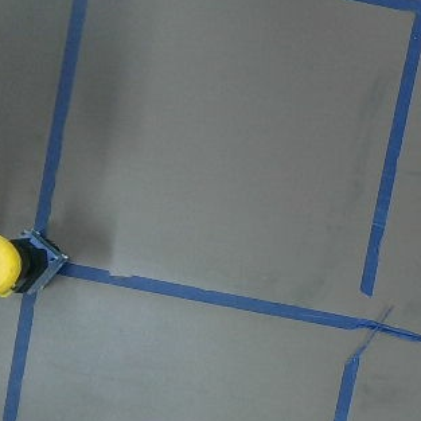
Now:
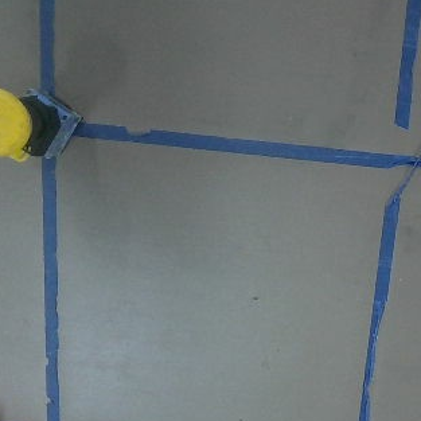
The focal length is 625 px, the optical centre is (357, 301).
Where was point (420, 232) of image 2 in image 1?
[376, 390]
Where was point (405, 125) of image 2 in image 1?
[369, 293]
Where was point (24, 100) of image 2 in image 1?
[18, 242]
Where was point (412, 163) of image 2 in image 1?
[373, 327]
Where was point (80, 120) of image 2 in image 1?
[66, 261]
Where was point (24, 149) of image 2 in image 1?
[9, 287]
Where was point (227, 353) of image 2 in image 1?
out of view
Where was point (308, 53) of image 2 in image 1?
[287, 222]
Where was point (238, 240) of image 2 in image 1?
[202, 384]
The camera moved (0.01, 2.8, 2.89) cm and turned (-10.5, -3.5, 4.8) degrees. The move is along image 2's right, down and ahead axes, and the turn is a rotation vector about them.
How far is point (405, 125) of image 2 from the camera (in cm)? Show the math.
Match in image 1: (369, 293)
Lens distortion: small
Corrected for the turn = (369, 293) rotated by (10.5, 3.5, -4.8) degrees = (402, 174)
Disparity in y = 174 - 125 = 49 px
Pixels from centre = 174 - 301 = -127 px
Depth = (focal length · move down - pixels from centre · move ahead) / disparity = (625 · 2.8 - (-127) · 2.89) / 49 = (1750 - (-367.03)) / 49 = 2117.03 / 49 = 43.2 cm
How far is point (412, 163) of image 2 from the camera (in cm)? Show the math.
Match in image 1: (373, 327)
Lens distortion: small
Corrected for the turn = (373, 327) rotated by (10.5, 3.5, -4.8) degrees = (409, 209)
Disparity in y = 209 - 163 = 46 px
Pixels from centre = 209 - 301 = -92 px
Depth = (focal length · move down - pixels from centre · move ahead) / disparity = (625 · 2.8 - (-92) · 2.89) / 46 = (1750 - (-265.88)) / 46 = 2015.88 / 46 = 43.8 cm
